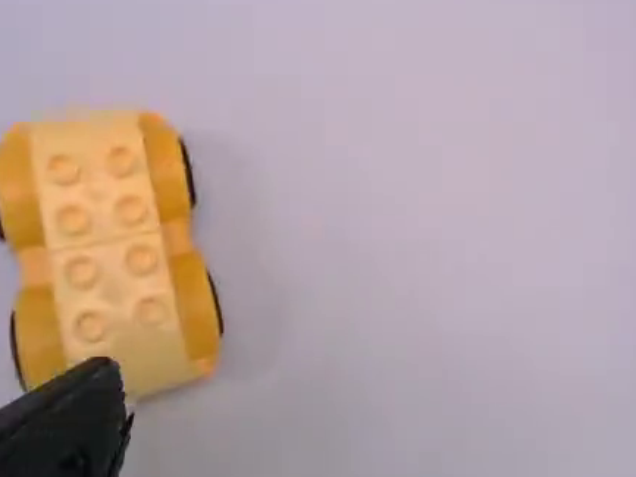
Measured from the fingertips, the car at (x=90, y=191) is 12.5cm away.
